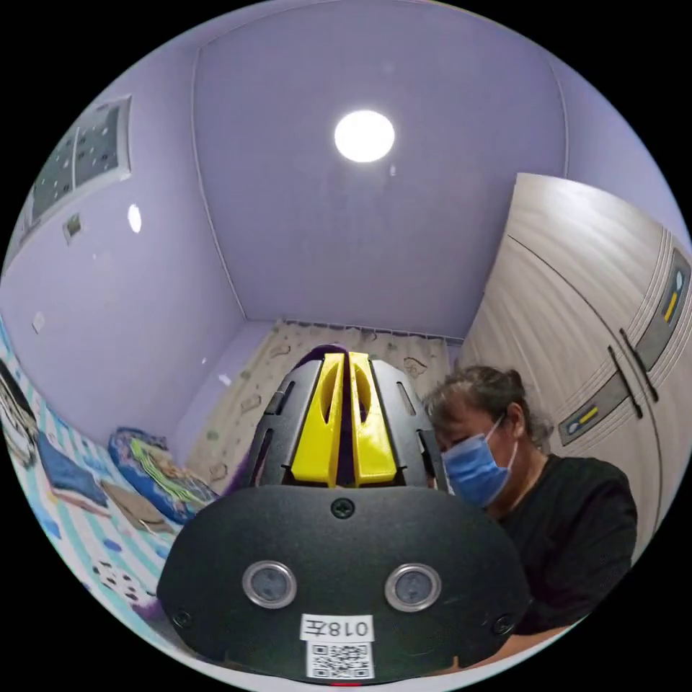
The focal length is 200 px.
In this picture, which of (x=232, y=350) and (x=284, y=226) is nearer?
(x=284, y=226)

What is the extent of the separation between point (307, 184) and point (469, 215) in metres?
1.535

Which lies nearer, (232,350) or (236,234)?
(236,234)

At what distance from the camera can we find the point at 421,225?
160.9 cm

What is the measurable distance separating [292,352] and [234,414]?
3.182ft

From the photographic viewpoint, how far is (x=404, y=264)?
1934 mm

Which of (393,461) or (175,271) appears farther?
(175,271)

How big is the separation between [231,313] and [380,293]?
2053 millimetres

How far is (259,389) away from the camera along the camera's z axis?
2.005 metres

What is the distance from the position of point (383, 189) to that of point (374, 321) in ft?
4.982

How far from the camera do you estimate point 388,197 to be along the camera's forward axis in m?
1.491

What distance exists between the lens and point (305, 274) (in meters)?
2.238

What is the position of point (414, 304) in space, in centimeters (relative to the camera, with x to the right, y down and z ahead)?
(76.2, -55.4, 225.6)

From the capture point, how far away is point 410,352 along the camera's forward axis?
2.347 metres

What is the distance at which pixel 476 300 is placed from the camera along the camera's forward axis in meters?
2.008

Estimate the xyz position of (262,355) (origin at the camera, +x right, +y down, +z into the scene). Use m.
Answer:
(-1.054, 0.045, 2.352)

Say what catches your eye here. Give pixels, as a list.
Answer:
- wardrobe (577, 303)

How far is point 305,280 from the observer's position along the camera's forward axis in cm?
230.2
